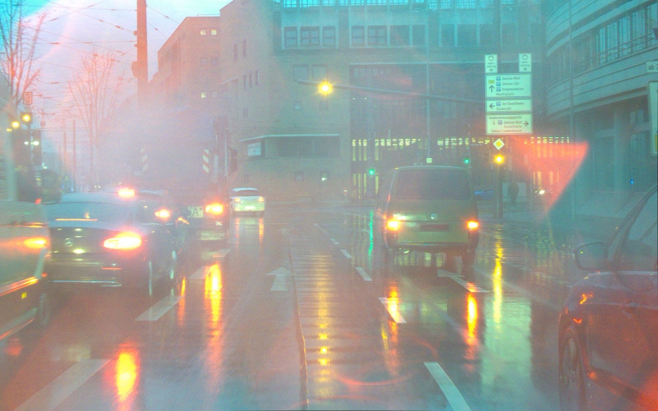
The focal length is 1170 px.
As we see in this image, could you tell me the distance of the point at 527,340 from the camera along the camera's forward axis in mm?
55927

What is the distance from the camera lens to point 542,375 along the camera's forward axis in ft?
183

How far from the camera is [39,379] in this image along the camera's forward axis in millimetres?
13824

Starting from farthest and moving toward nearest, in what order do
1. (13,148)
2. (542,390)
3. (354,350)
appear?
1. (542,390)
2. (354,350)
3. (13,148)

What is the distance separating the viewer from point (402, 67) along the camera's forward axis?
56378 millimetres

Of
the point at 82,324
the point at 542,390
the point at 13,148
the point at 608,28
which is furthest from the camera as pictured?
the point at 542,390

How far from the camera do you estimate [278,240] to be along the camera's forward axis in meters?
29.6

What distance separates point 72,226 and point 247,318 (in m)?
15.7

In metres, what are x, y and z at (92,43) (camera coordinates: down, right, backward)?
(-5.01, -7.48, -37.47)

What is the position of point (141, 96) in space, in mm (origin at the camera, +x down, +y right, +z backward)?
(-2605, -4642, -29318)

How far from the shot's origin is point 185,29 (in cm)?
2920

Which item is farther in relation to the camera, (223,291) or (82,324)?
(223,291)

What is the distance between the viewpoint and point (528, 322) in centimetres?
5591

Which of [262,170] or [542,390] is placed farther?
[542,390]

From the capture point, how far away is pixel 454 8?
55778 millimetres

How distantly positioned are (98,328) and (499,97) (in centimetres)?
4386

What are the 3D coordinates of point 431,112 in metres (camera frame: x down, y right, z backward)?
(-4.24, 5.03, -56.43)

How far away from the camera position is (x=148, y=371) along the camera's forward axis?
14076 millimetres

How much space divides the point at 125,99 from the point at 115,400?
16278 millimetres

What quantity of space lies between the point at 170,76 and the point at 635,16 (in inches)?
488

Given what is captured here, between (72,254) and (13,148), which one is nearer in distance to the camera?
(13,148)

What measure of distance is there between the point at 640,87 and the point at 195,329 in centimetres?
1339

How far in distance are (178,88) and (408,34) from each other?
92.7 feet
